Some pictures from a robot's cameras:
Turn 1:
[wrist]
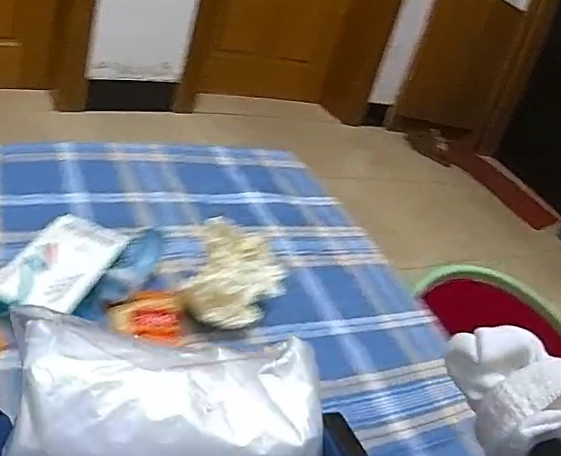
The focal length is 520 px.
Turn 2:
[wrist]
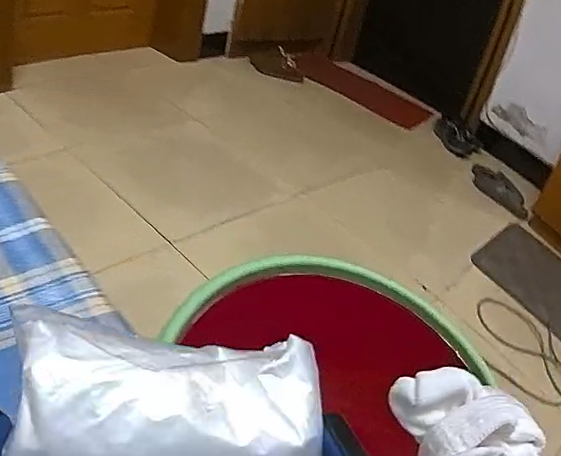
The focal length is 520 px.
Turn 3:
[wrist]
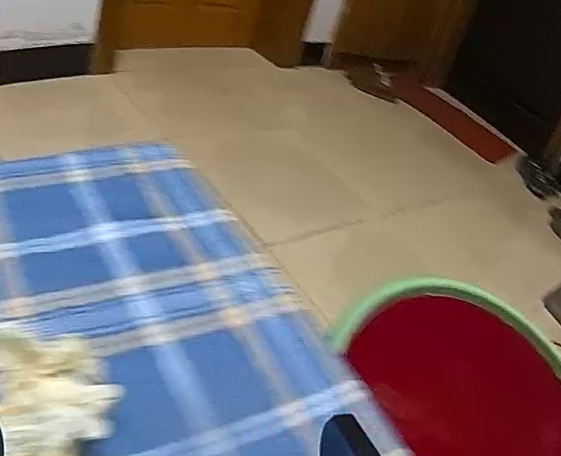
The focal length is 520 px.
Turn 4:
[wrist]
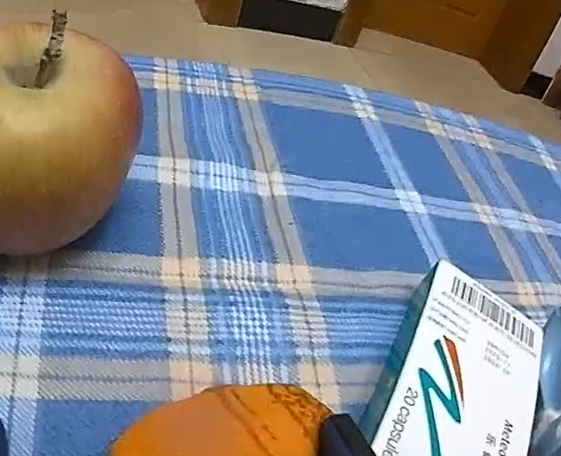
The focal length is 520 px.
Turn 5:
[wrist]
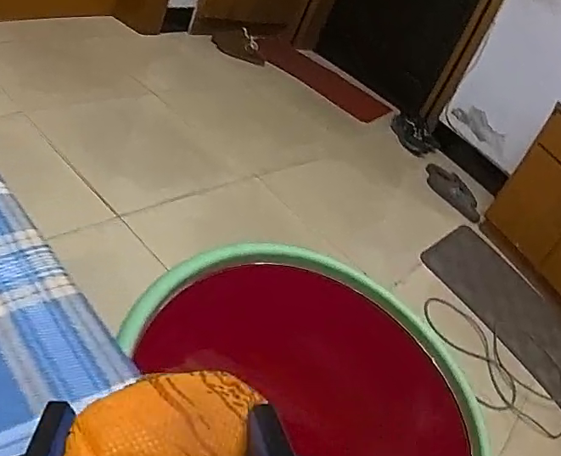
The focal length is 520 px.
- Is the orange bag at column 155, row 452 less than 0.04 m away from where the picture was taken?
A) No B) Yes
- A)
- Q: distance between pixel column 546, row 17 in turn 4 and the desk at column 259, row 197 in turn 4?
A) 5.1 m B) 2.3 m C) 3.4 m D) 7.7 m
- B)
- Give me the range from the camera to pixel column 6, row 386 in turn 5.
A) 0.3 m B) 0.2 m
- B)
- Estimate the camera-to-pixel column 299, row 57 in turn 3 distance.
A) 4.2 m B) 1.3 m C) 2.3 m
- C)
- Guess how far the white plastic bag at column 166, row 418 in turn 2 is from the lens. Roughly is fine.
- 0.1 m.
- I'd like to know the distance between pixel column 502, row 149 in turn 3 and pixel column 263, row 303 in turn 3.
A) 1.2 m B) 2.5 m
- B)
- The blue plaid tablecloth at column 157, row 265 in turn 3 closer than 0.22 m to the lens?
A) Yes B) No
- B)
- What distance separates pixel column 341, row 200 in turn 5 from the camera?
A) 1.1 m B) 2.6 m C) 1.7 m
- C)
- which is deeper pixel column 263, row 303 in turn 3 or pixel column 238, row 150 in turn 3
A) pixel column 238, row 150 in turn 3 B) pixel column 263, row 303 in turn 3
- A)
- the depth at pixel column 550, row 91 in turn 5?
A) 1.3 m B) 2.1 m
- B)
